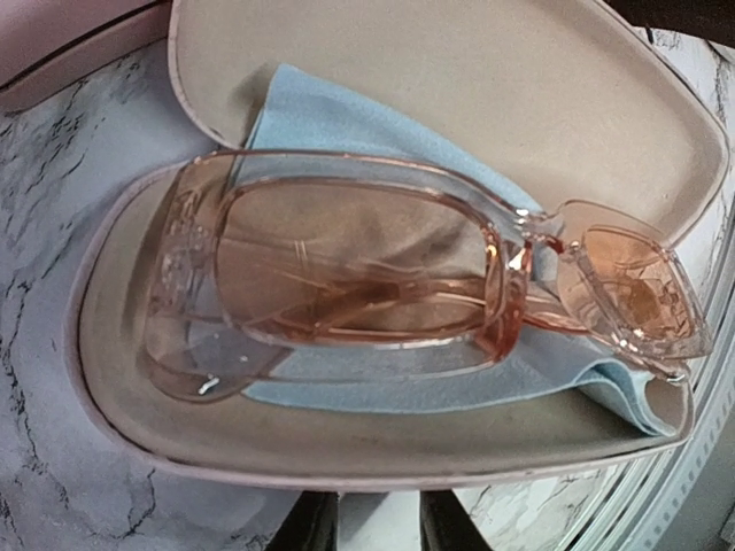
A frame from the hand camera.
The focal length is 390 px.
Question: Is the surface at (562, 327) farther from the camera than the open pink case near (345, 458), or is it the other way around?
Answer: The surface at (562, 327).

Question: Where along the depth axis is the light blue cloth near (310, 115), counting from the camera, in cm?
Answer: 6.9 cm.

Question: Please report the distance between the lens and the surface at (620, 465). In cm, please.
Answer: 14.2 cm.

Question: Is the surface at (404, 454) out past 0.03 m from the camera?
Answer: Yes.

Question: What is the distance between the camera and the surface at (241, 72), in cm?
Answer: 6.8 cm.

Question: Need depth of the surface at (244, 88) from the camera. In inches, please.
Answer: 2.8 in.

